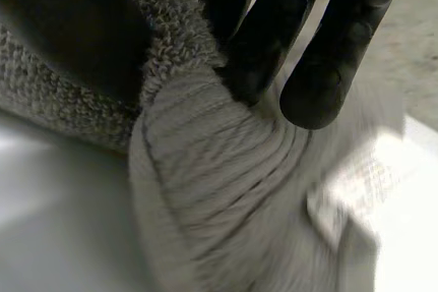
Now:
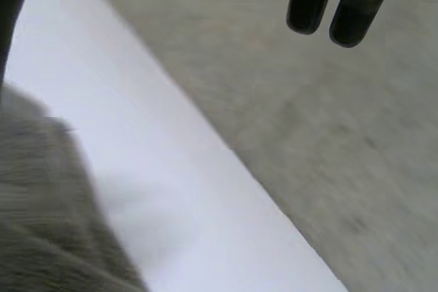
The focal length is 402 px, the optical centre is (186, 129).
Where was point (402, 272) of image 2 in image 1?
out of view
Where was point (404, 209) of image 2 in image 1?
out of view
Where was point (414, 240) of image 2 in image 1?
out of view
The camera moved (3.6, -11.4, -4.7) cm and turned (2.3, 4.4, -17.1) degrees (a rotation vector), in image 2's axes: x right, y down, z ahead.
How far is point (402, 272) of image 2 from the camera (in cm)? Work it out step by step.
Match in image 1: out of view, so can't triangulate
Depth ~ 54.5 cm
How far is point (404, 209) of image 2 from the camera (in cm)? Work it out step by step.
Match in image 1: out of view, so can't triangulate
Depth ~ 54.3 cm
